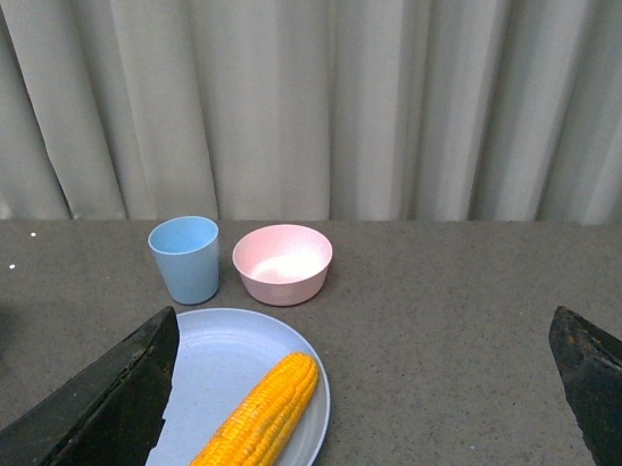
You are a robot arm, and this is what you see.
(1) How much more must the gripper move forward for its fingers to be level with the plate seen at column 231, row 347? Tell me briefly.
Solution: Around 26.3 centimeters to go.
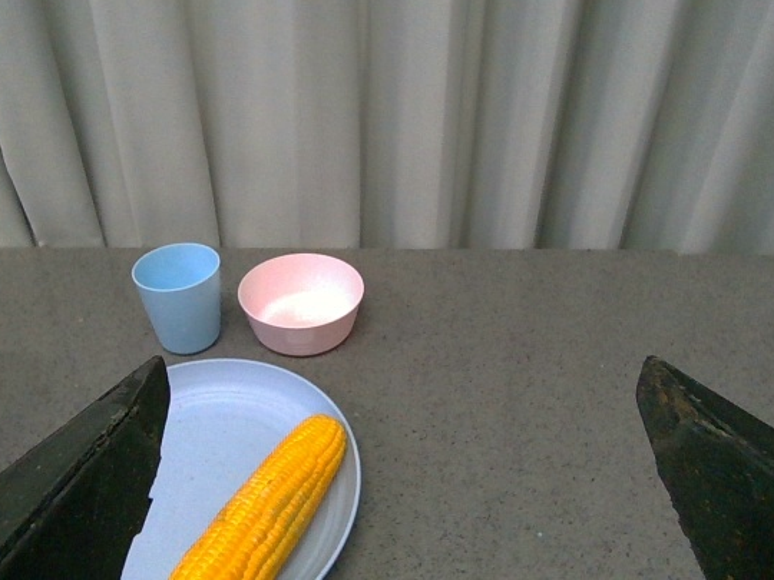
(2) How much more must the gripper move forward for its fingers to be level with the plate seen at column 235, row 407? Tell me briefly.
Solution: Around 26.4 centimeters to go.
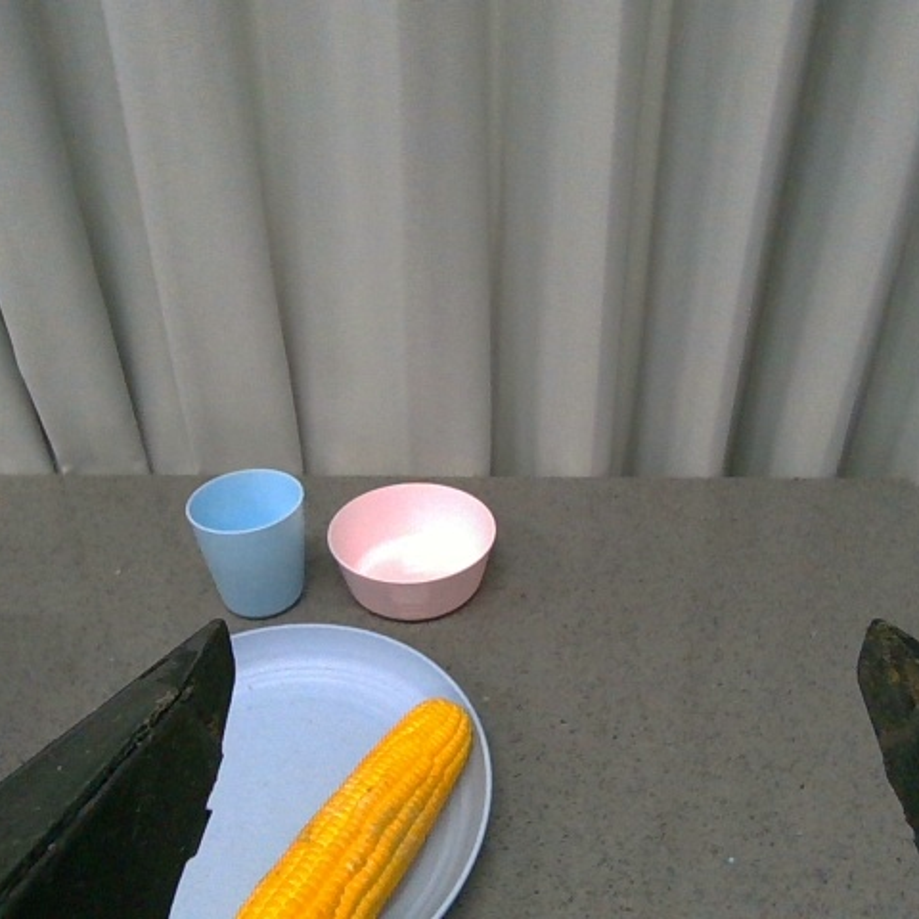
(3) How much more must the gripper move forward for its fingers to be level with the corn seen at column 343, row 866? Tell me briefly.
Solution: Around 12.0 centimeters to go.
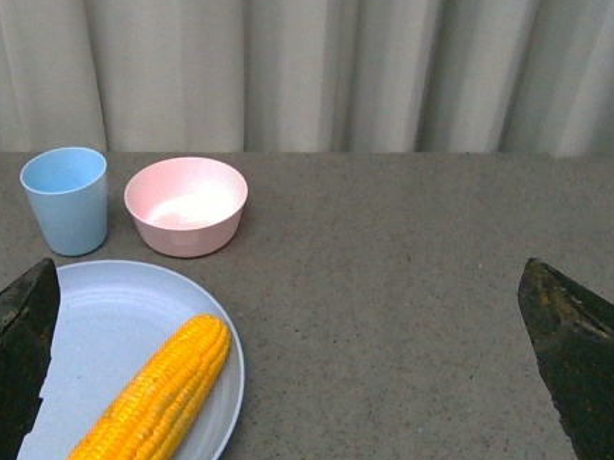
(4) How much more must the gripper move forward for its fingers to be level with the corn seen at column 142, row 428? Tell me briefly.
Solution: Around 12.8 centimeters to go.
